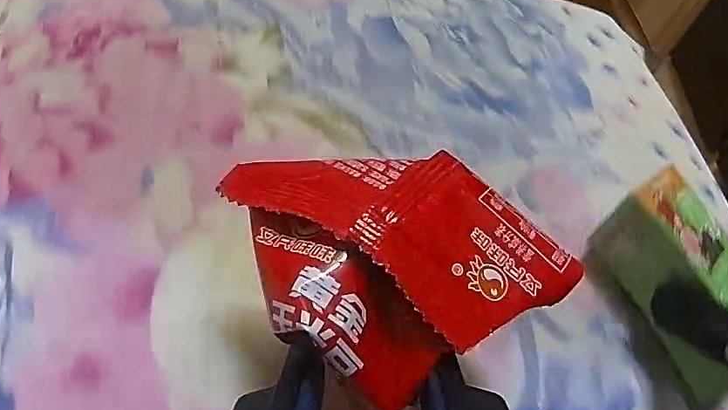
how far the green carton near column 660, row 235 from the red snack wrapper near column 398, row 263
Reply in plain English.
The direct distance between the green carton near column 660, row 235 and the red snack wrapper near column 398, row 263 works out to 123 mm.
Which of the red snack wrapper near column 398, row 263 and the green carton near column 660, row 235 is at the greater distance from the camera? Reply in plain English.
Of the red snack wrapper near column 398, row 263 and the green carton near column 660, row 235, the more distant from the viewpoint is the green carton.
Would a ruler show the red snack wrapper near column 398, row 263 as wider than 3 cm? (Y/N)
Y
